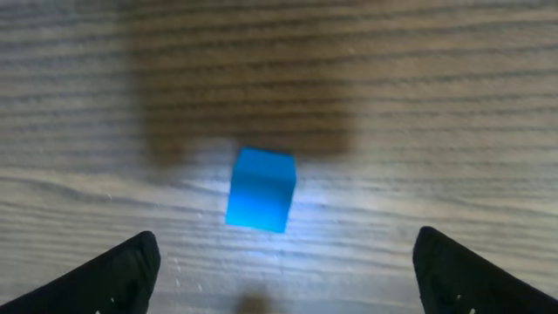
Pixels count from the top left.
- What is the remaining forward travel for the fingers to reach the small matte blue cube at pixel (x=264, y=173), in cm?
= 2.5
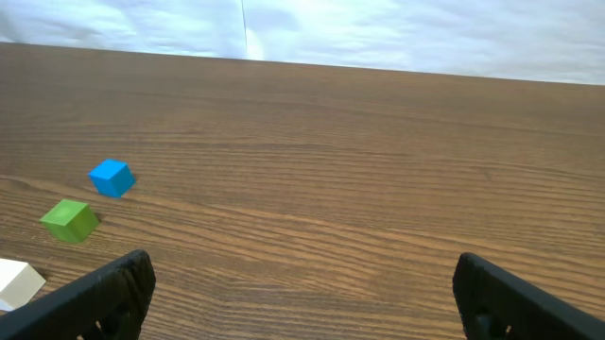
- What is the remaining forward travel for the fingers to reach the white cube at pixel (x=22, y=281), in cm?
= 8.3
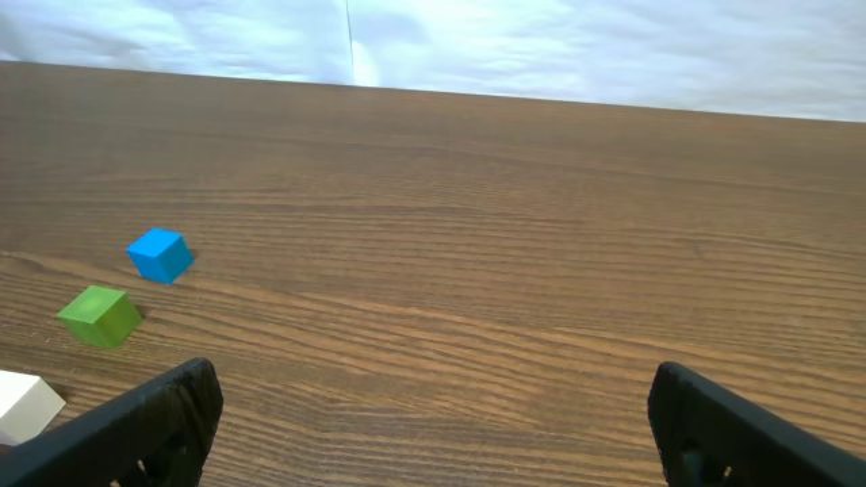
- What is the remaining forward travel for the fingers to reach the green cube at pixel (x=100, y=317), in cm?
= 13.3
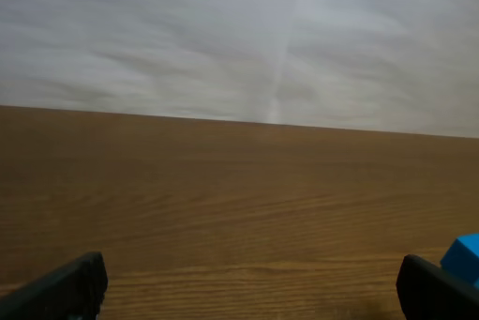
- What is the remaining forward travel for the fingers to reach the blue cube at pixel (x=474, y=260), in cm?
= 14.9
